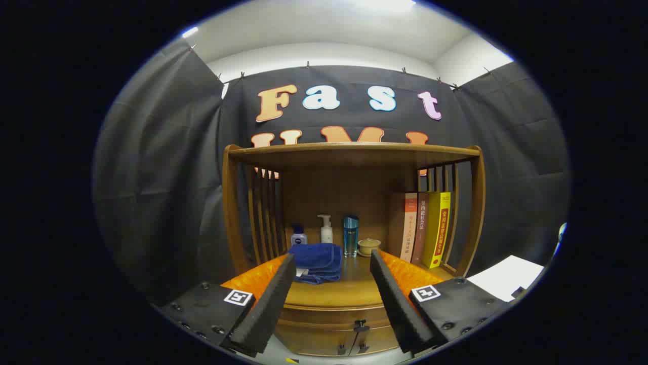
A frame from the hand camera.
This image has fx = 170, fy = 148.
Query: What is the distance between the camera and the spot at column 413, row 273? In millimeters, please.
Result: 88 mm.
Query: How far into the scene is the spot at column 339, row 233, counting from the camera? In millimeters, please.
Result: 621 mm.
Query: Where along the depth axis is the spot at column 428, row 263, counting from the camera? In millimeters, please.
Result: 402 mm.
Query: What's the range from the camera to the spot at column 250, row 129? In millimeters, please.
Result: 887 mm.
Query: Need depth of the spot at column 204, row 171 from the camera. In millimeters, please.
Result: 783 mm.
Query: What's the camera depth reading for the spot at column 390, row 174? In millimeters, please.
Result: 617 mm.
